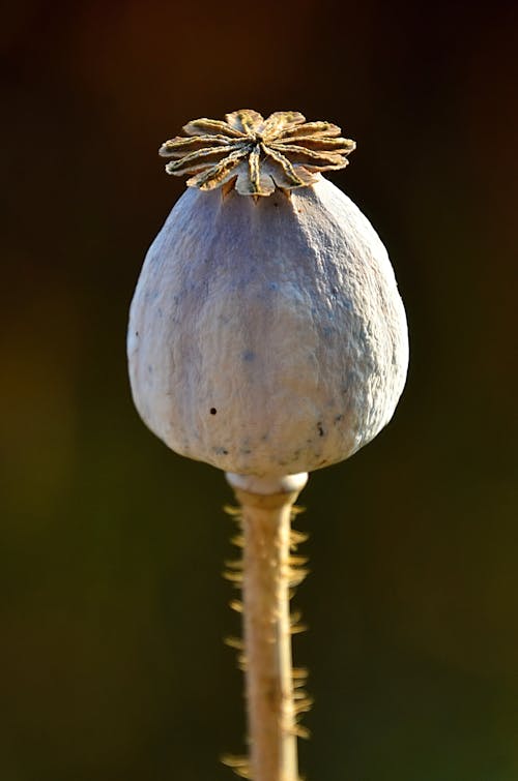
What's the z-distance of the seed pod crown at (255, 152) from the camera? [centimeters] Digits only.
18.7
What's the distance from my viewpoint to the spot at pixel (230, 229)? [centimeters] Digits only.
18.9
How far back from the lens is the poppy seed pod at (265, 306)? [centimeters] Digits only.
18.5
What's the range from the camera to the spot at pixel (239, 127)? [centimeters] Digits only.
19.4
